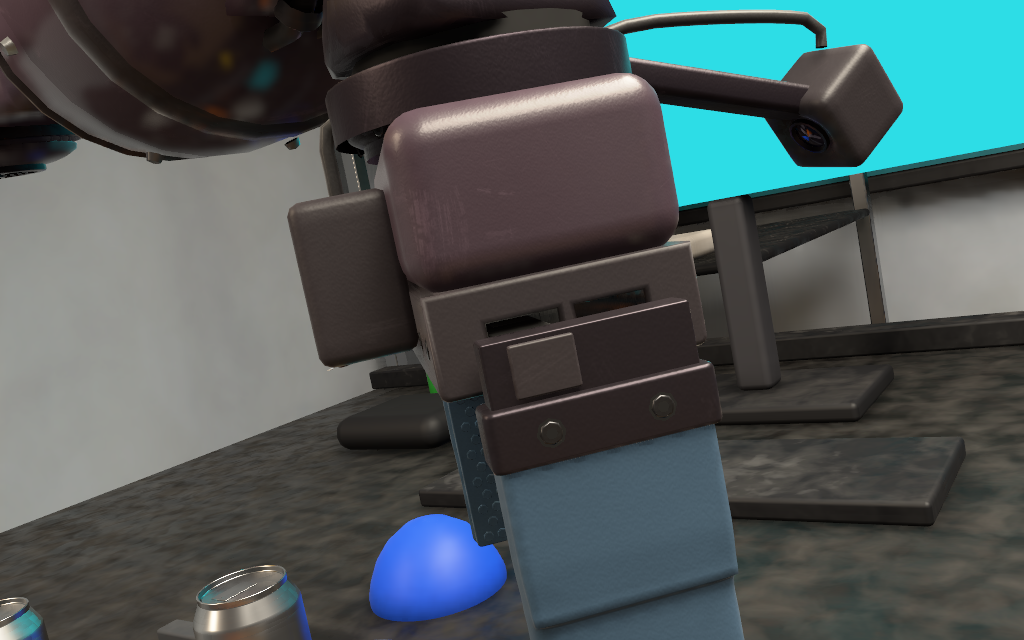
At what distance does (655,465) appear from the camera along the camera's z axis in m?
0.155

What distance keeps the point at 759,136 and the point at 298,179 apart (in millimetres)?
1245

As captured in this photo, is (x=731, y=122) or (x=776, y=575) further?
(x=731, y=122)

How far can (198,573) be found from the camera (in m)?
0.966

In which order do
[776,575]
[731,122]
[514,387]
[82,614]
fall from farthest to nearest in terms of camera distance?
[731,122] > [82,614] > [776,575] > [514,387]

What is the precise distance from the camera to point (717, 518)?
0.157m

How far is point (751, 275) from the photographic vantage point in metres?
1.152

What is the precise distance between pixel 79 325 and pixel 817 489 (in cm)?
133.9

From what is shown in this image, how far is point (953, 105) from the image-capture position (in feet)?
3.213

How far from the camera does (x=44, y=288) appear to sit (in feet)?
5.117

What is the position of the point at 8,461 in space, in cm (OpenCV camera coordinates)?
(-84.4, 23.7, 148.5)

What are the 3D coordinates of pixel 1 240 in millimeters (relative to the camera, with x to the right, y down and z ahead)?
(-869, -135, 1509)

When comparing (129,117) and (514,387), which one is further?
(129,117)

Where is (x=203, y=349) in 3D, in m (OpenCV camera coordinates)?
(-0.629, 0.060, 1.807)

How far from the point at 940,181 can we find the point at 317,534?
80.16 inches

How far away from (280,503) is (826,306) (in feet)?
6.674

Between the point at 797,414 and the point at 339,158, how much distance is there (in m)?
1.427

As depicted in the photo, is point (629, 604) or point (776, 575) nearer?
point (629, 604)

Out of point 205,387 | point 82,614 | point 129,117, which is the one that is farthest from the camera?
point 205,387

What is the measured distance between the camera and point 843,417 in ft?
3.422

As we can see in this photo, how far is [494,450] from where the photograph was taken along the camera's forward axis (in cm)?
14.9

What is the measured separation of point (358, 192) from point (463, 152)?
39 millimetres

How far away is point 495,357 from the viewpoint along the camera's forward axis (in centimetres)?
14.9
